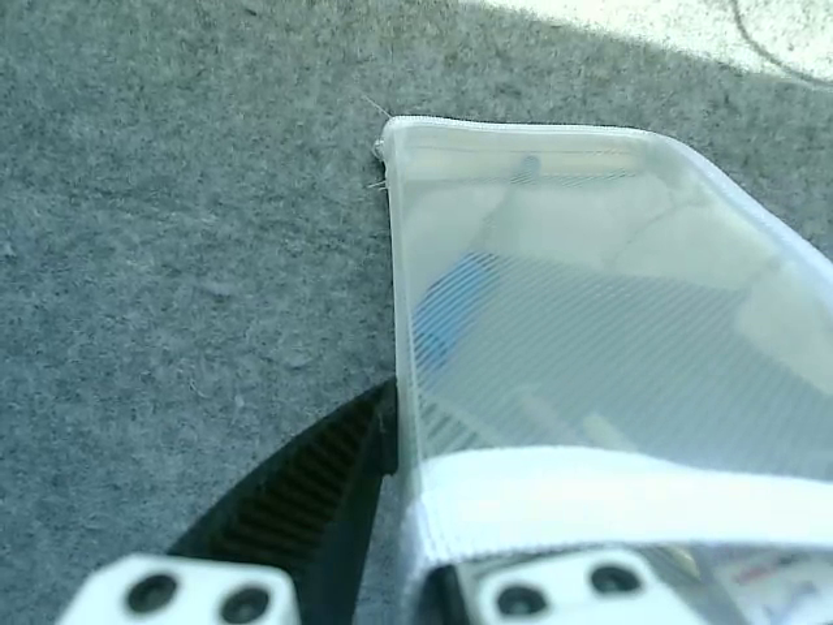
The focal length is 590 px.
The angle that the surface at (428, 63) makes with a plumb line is 90°.
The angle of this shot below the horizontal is 85°.
